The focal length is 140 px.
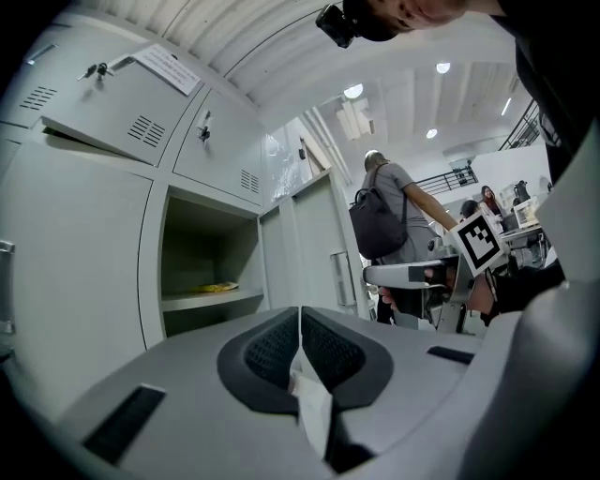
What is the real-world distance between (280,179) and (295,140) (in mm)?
2303

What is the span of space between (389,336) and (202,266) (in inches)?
27.98

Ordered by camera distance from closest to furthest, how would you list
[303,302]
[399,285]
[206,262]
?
[399,285] < [303,302] < [206,262]

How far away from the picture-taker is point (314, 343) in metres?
0.09

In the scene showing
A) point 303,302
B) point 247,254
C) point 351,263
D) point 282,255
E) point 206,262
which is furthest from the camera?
point 206,262

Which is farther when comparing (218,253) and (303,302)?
(218,253)

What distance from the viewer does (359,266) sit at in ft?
0.69

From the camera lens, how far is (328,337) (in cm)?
7.2

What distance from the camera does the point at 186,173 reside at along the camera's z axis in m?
0.23

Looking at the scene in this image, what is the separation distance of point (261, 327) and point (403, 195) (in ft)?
2.88

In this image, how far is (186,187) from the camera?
9.10 inches

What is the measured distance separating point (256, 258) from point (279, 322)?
0.37m

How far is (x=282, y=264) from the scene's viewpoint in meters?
0.33

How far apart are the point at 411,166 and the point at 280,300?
21.387 feet

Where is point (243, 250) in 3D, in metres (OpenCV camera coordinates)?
(-0.202, 0.046, 0.480)

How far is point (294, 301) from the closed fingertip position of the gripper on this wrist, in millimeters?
185

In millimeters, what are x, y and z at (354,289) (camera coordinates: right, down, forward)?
(85, 81, 207)

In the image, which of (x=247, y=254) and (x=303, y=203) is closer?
(x=303, y=203)

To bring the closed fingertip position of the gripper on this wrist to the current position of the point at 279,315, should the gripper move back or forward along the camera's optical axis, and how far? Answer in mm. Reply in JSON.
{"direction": "back", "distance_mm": 21}

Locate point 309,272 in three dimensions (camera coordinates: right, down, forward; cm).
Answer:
(1.8, 6.7, 27.0)

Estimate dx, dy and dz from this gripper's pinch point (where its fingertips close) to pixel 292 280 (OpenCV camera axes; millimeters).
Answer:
(-23, 36, 175)

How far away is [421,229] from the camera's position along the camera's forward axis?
24.21 inches

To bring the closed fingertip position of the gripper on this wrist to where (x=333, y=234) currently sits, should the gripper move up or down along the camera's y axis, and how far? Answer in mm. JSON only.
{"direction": "up", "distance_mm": 59}

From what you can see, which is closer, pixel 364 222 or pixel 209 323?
pixel 209 323

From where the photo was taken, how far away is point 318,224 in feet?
0.89

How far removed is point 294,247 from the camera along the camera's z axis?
292 mm

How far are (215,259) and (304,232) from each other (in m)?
0.54
